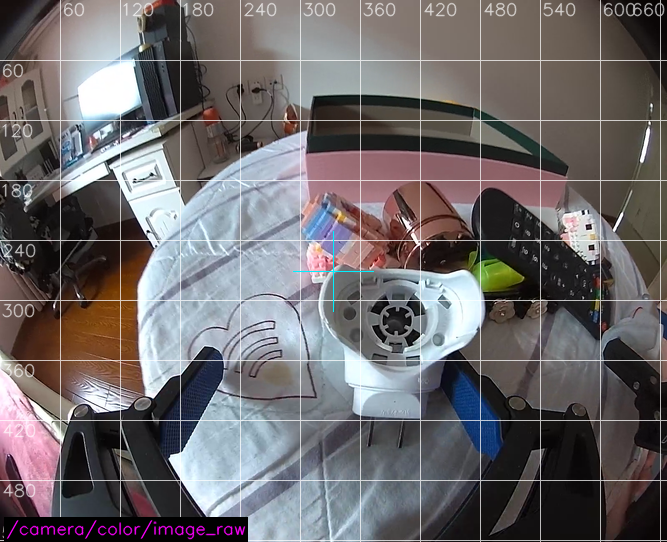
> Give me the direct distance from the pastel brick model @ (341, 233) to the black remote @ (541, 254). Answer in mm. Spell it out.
One hundred sixteen millimetres
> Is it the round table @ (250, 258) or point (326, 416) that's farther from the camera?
The round table @ (250, 258)
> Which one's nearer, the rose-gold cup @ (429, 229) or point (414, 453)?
Point (414, 453)
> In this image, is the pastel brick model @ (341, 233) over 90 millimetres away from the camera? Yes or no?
Yes
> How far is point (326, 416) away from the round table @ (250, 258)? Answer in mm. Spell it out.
One hundred seven millimetres
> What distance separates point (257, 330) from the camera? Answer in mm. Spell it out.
One hundred twenty-four millimetres
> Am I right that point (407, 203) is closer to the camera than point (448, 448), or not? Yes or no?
No
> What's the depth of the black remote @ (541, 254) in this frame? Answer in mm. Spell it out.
One hundred eight millimetres
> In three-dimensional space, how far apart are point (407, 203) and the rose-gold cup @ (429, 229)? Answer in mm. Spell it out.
Twenty-four millimetres
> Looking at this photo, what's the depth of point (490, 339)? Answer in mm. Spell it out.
One hundred twelve millimetres
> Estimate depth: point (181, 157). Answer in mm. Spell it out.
Eight hundred ten millimetres
